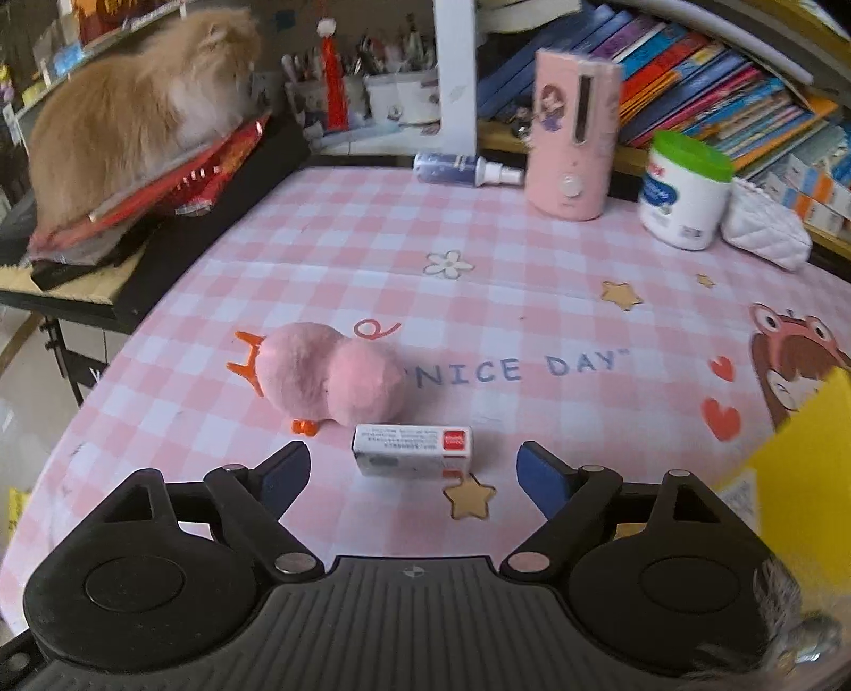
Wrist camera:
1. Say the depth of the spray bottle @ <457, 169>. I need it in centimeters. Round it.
About 38 cm from the camera.
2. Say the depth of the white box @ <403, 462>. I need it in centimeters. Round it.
About 18 cm from the camera.
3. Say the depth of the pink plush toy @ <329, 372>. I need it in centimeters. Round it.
About 19 cm from the camera.
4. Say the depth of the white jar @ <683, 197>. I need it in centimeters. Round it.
About 28 cm from the camera.
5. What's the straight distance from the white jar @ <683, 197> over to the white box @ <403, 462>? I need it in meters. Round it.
They're about 0.33 m apart.
